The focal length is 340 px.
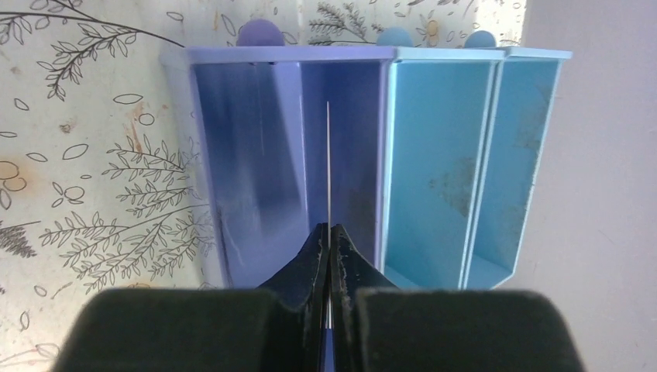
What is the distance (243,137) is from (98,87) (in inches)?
2.55

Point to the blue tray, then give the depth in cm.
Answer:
(434,155), 21.6 cm

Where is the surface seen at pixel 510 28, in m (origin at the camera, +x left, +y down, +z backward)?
(-0.156, -0.140, -0.288)

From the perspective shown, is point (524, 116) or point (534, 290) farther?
point (534, 290)

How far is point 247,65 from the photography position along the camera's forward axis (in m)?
0.164

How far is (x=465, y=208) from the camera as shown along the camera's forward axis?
204 millimetres

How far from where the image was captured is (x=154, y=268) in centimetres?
17.8

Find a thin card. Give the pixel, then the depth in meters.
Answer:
[328,155], 0.189 meters

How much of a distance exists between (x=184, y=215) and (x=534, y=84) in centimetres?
23.7

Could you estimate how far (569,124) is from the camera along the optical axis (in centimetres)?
35.5

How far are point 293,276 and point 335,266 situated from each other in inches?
0.55

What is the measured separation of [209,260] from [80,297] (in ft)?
0.204

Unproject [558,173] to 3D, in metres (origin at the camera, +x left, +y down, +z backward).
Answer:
(-0.257, -0.019, -0.377)

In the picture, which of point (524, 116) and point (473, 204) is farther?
point (524, 116)

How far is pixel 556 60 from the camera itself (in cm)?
20.9

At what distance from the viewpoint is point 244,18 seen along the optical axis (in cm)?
16.6

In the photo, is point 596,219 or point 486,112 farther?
point 596,219

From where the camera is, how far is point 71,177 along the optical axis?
14.5 centimetres

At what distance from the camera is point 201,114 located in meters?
0.160
